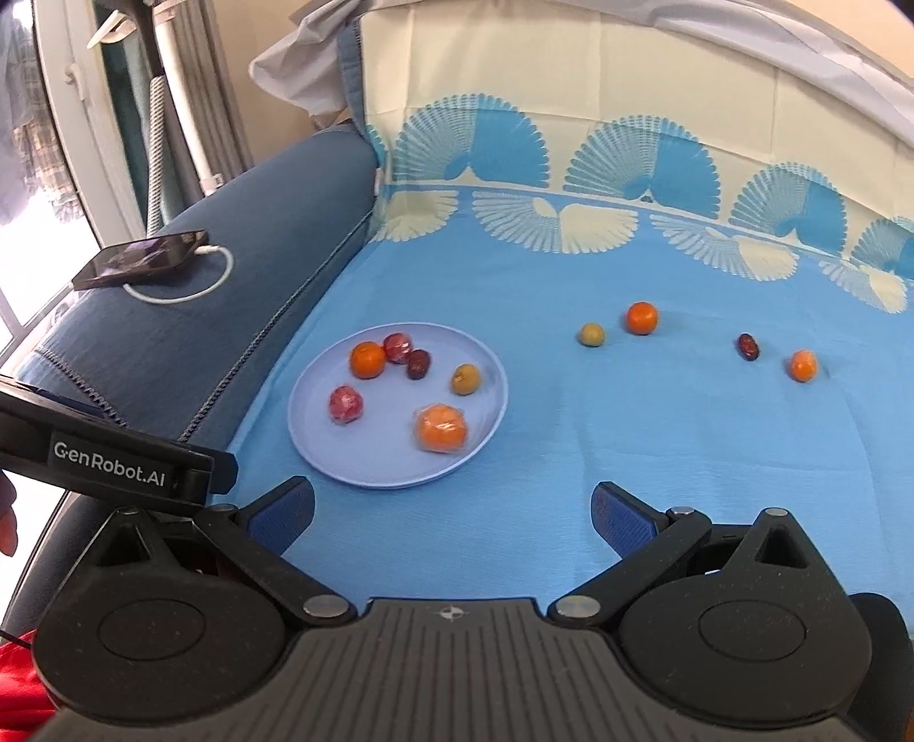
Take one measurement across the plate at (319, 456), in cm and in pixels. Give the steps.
Real span ≈ 20.1 cm
Edges: (288, 406), (506, 406)
Apparent span = 506 − 288 = 218 px
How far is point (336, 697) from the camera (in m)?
0.039
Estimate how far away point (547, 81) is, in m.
0.554
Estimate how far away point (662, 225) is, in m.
0.618
